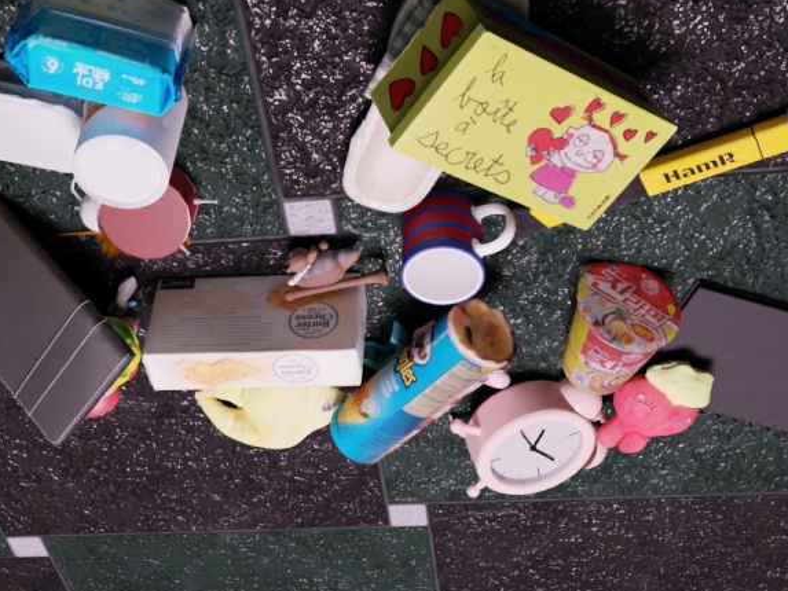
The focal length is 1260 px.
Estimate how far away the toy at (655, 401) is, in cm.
129.1
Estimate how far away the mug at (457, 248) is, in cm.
114.7
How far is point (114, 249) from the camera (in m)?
1.202
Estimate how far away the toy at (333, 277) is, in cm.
120.6
